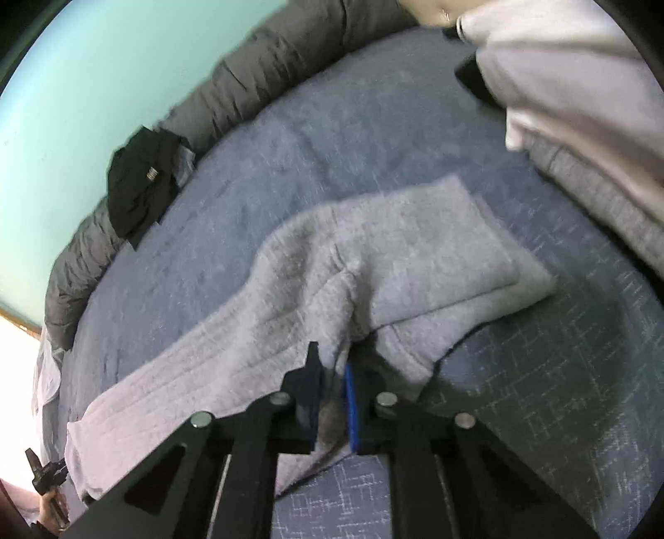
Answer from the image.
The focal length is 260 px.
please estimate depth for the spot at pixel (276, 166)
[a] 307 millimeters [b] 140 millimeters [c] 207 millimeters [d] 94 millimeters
[a]
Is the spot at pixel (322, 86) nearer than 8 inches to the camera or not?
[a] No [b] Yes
[a]
